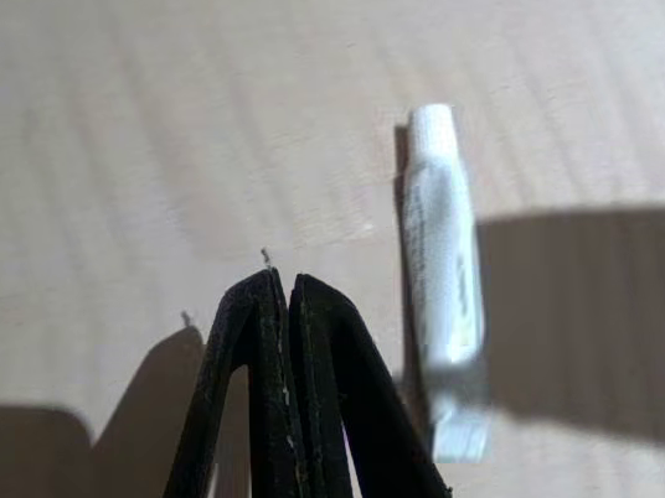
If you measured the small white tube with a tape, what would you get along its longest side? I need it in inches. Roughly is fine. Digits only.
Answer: 3
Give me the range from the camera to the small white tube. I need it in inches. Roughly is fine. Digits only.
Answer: 7
